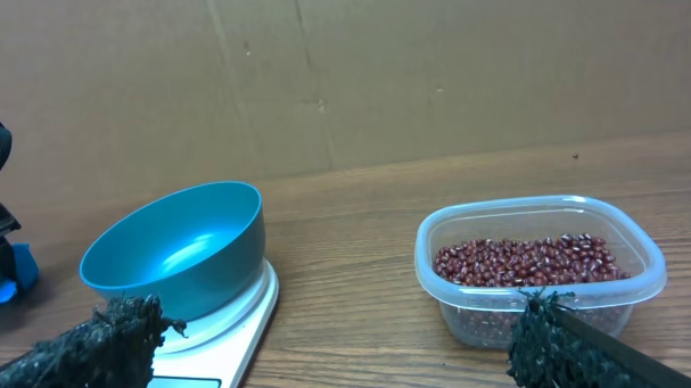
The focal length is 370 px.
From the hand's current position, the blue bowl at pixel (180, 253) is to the left.
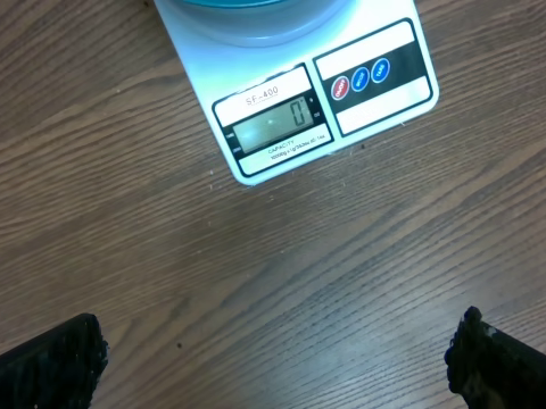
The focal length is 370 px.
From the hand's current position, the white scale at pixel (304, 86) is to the right.
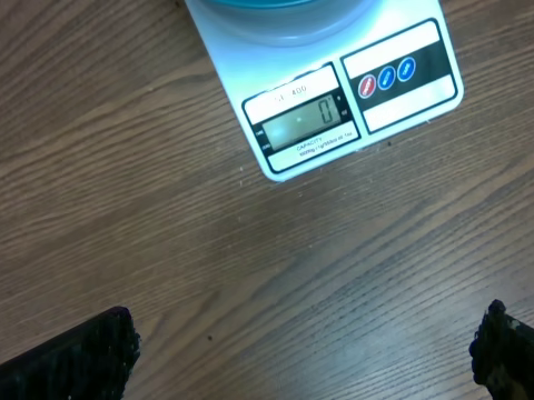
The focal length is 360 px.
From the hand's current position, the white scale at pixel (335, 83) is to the right.
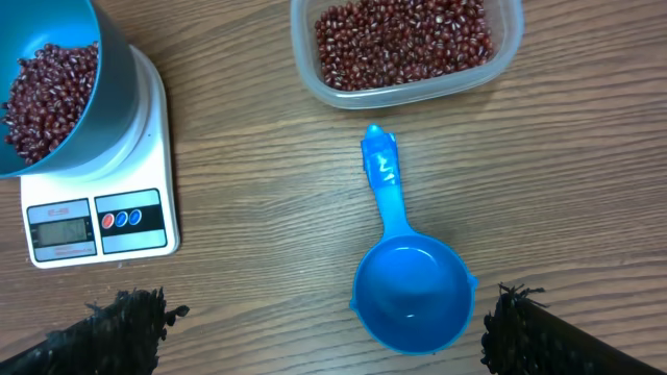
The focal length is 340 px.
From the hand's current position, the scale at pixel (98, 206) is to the left.
